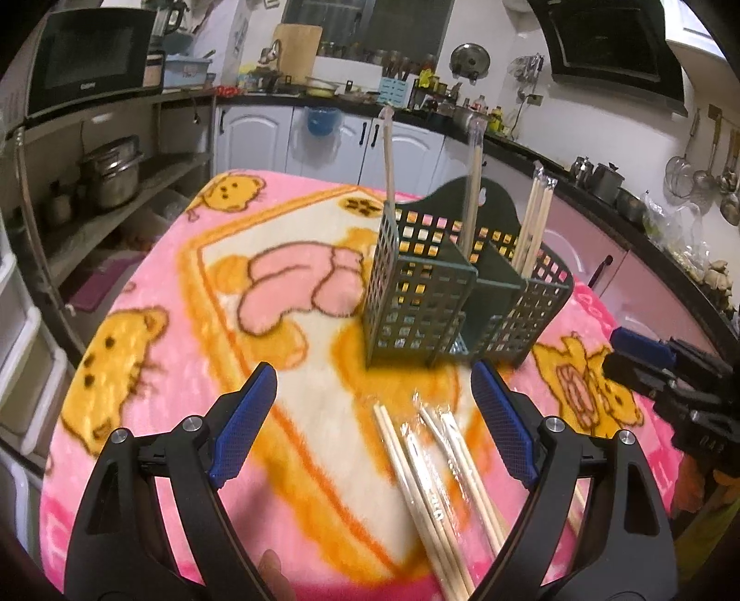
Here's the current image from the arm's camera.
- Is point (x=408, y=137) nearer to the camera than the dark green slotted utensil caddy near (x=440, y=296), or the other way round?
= dark green slotted utensil caddy near (x=440, y=296)
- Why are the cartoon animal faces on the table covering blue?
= They aren't blue; the cartoon animal faces are yellow-orange.
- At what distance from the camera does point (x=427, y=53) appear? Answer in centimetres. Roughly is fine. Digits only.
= 146
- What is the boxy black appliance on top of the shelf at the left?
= A microwave
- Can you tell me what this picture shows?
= A kitchen where gripper jaws reach over a table with a pink cartoon-patterned cover, a dark green slotted caddy and several chopsticks, some in clear wrappers.
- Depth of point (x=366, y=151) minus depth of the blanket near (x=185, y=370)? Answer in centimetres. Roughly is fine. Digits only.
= 119
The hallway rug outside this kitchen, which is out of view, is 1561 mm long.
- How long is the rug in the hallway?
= 1561 mm
